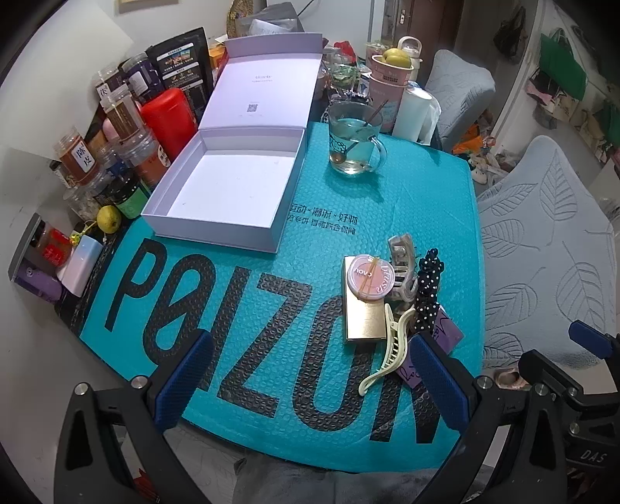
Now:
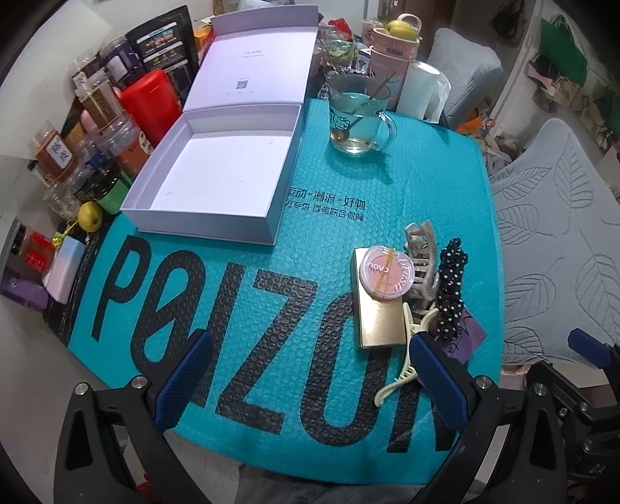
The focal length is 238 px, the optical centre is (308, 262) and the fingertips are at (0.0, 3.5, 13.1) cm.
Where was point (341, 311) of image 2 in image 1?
[332, 311]
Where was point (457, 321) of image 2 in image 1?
[431, 320]
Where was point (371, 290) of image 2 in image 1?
[356, 291]
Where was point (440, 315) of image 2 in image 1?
[417, 314]
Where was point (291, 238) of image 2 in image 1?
[292, 247]
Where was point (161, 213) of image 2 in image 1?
[176, 219]
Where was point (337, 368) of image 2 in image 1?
[326, 360]
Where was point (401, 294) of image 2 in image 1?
[382, 296]
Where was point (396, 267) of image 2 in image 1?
[379, 273]
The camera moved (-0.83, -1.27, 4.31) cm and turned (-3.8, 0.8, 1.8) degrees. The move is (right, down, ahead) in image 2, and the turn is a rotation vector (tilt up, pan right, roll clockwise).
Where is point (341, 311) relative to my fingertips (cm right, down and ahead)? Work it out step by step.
Same point in image 1: (332, 311)
Lens distortion: small
Without the rotation = (332, 311) rotated by (3.8, -0.8, -1.8) degrees = (330, 294)
Disparity in y = 294 - 311 = -17 px
Pixels from centre = 294 - 262 = 32 px
Depth = (focal length × move down - pixels from centre × move ahead) / disparity = (238 × (-1.27) - 32 × 4.31) / (-17) = (-302.26 - 137.92) / (-17) = -440.18 / (-17) = 25.9 cm
Right of the camera ≈ 3.7 cm
Down from the camera ≈ 5.5 cm
Offset = (right, down, depth) - fingertips = (3.7, 5.5, 25.9) - (0.0, 3.5, 13.1) = (3.7, 2.0, 12.8) cm
Between the fingers? no
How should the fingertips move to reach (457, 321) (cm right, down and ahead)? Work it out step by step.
Same point in image 1: (431, 320)
Lens distortion: too large to triangulate
Estimated depth ≈ 18.7 cm
Right of the camera ≈ 13.9 cm
Down from the camera ≈ 5.6 cm
Offset = (right, down, depth) - fingertips = (13.9, 5.6, 18.7) - (0.0, 3.5, 13.1) = (13.9, 2.1, 5.6) cm
Between the fingers? no
